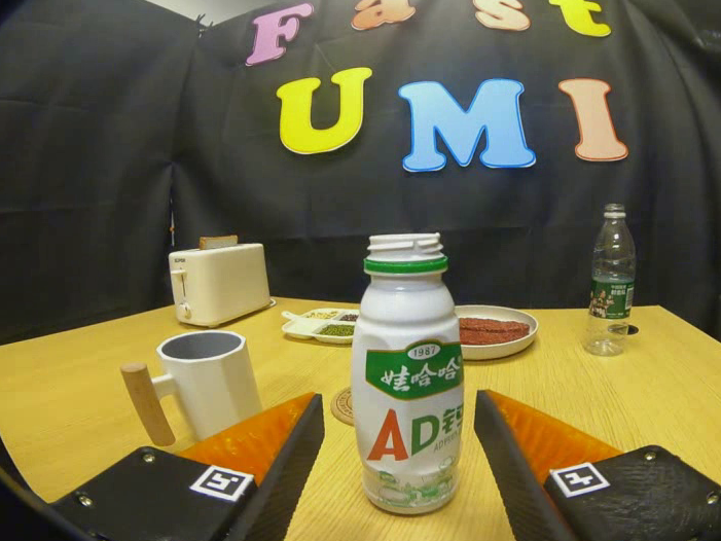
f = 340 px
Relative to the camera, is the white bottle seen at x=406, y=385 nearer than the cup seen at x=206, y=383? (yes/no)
yes
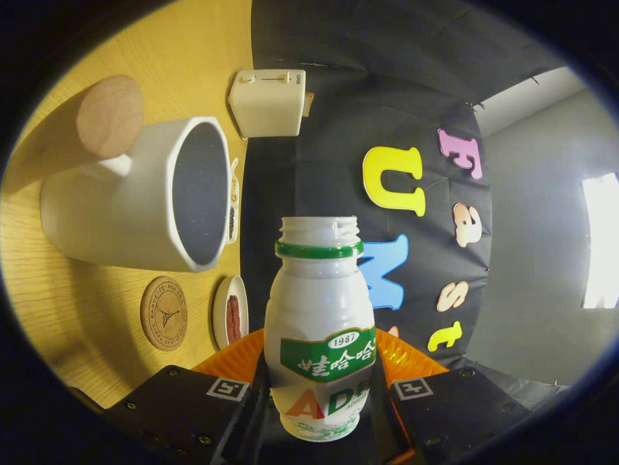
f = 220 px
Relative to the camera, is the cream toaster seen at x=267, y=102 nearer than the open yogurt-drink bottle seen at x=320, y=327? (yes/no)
no
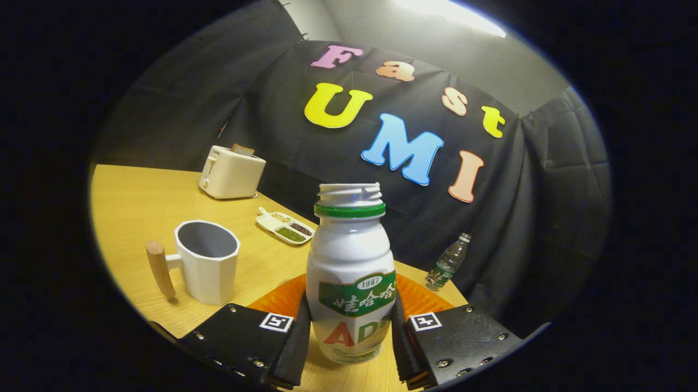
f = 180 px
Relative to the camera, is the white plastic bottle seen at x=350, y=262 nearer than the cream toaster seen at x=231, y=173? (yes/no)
yes
